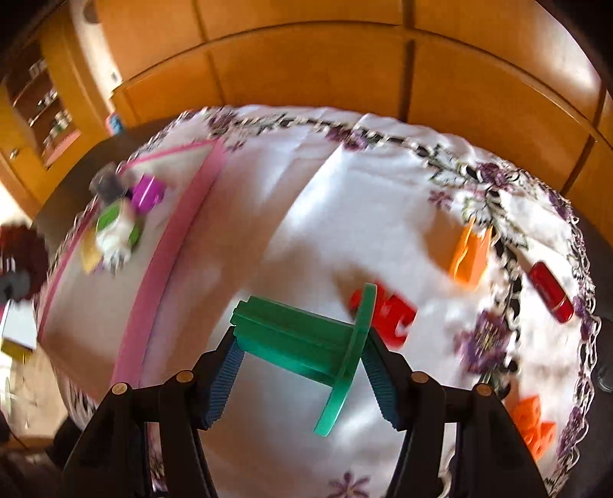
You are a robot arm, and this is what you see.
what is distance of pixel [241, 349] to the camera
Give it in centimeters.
10.8

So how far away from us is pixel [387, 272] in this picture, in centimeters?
17.6

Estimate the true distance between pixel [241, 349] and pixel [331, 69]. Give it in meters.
0.432

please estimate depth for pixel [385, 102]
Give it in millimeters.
315

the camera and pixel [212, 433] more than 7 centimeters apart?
yes

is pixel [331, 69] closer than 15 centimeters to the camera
no

